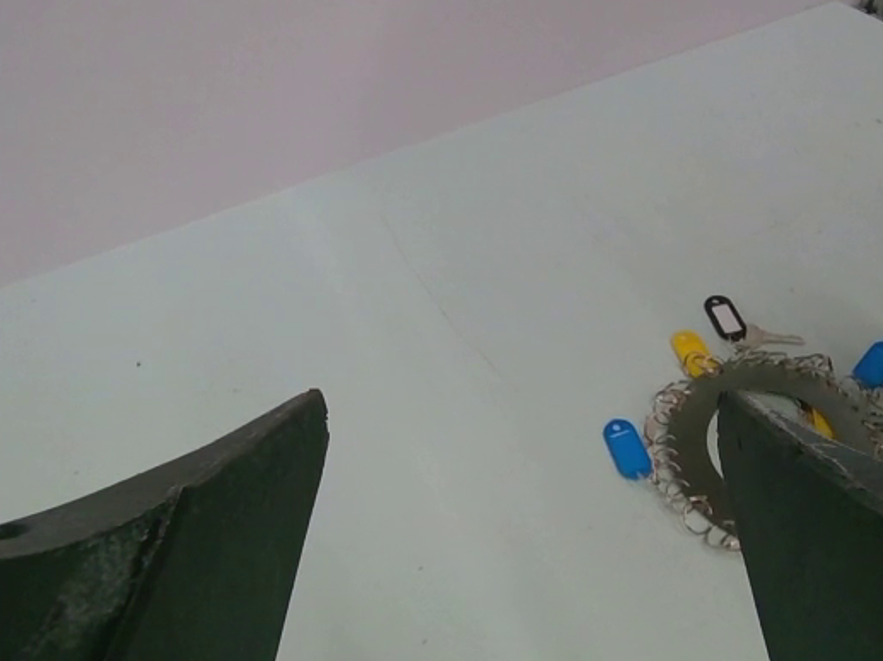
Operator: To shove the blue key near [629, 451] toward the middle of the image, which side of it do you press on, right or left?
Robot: right
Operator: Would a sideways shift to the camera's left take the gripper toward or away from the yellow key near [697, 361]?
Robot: away from
